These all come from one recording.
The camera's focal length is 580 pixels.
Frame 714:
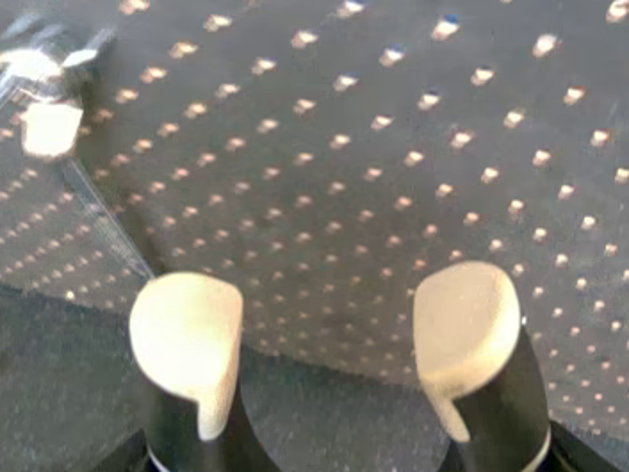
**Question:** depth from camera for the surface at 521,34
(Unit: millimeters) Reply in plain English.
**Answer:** 149 millimeters or so.

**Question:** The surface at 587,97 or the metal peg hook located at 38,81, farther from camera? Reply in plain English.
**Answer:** The metal peg hook located at 38,81 is further away.

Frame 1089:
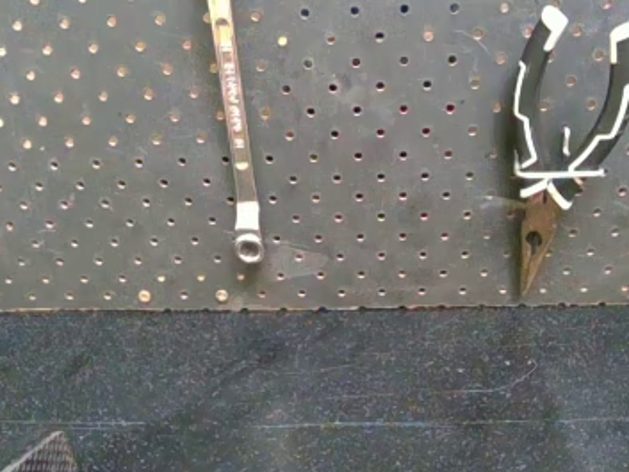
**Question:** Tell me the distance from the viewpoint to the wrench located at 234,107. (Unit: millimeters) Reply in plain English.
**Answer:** 315 millimeters, roughly.

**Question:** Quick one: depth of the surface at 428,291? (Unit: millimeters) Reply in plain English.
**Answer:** 369 millimeters.

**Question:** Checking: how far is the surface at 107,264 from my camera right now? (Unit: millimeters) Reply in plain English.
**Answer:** Maybe 377 millimeters.

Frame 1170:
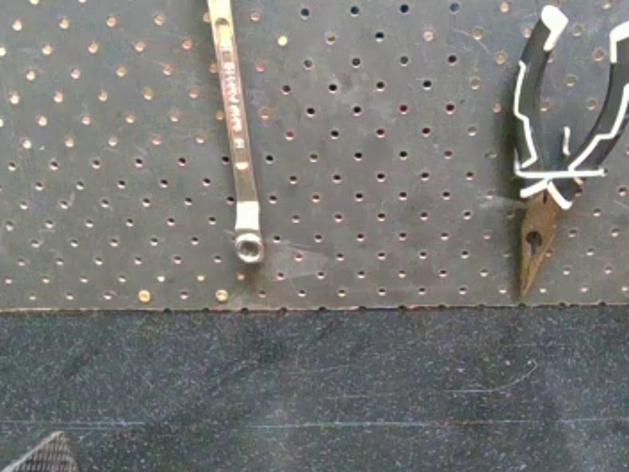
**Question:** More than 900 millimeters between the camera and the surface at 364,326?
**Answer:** no

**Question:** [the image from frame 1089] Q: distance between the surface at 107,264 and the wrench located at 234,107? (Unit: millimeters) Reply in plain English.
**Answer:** 140 millimeters

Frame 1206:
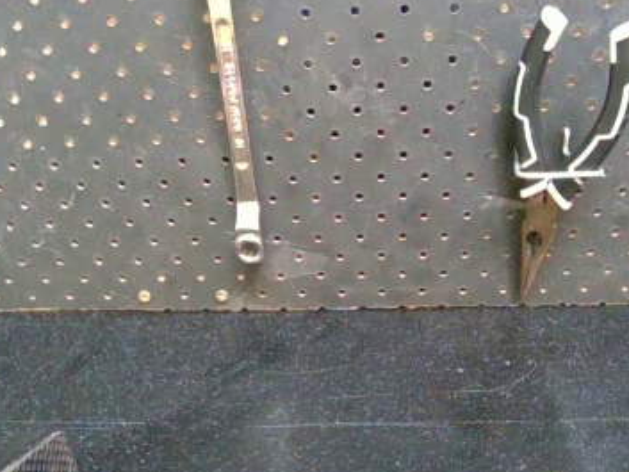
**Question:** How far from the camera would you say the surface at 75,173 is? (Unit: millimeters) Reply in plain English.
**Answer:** Estimated at 351 millimeters.

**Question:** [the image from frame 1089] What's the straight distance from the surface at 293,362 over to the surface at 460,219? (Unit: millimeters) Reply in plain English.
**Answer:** Best guess: 131 millimeters.

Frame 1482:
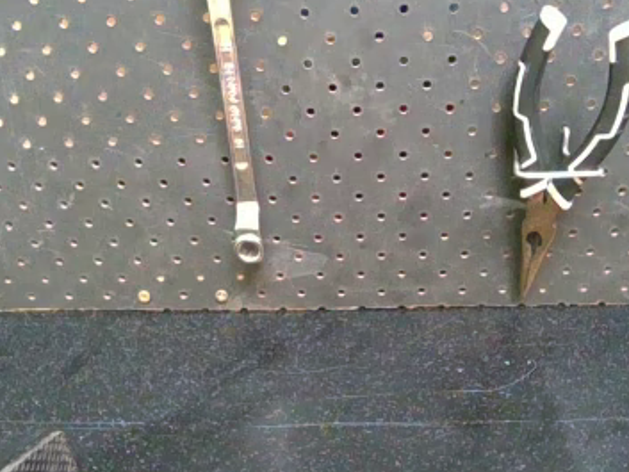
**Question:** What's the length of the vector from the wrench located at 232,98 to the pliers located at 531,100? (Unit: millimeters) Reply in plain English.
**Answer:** 157 millimeters

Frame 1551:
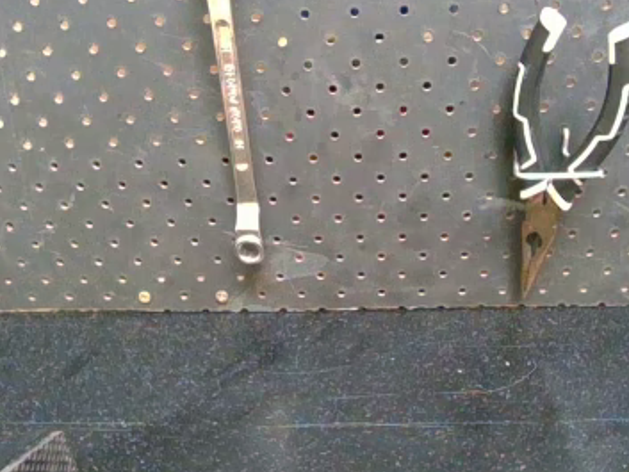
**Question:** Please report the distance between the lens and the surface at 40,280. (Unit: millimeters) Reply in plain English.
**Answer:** 386 millimeters, roughly.

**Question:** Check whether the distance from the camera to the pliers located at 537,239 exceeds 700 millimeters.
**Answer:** no

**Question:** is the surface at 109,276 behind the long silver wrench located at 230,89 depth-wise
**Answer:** yes

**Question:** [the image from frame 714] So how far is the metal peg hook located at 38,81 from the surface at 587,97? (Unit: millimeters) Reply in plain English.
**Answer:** My estimate is 165 millimeters.

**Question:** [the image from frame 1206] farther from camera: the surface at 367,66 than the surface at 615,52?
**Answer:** yes

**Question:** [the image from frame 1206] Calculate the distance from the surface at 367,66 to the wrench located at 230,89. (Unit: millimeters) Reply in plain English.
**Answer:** The distance is about 74 millimeters.

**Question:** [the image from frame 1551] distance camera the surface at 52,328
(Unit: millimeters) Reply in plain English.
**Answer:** I'd say 383 millimeters.

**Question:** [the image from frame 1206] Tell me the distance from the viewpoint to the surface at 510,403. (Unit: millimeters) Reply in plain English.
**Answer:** 299 millimeters or so.

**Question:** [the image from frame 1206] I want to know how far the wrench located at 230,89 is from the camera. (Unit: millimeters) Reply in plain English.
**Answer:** The depth is 310 millimeters.

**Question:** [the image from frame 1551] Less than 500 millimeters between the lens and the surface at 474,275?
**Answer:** yes

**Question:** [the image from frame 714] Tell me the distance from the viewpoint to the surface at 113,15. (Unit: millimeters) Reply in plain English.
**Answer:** 180 millimeters or so.

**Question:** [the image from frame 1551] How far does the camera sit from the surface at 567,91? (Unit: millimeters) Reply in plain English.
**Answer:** Roughly 311 millimeters from the viewpoint.

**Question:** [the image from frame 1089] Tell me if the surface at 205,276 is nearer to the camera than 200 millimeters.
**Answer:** no

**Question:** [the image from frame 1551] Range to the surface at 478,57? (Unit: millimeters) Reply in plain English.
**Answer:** The surface at 478,57 sits about 306 millimeters away.

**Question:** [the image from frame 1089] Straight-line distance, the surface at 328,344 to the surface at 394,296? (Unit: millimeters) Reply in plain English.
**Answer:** Best guess: 55 millimeters.

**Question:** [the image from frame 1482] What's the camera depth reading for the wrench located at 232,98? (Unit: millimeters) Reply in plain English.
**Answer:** It's about 313 millimeters away.

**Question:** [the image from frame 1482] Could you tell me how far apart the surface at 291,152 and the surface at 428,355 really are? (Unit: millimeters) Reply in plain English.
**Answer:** I get 143 millimeters.

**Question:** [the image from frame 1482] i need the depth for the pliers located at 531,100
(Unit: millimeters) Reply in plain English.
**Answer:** Approximately 294 millimeters.

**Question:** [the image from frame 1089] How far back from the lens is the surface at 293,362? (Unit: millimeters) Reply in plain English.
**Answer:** About 338 millimeters from the camera.

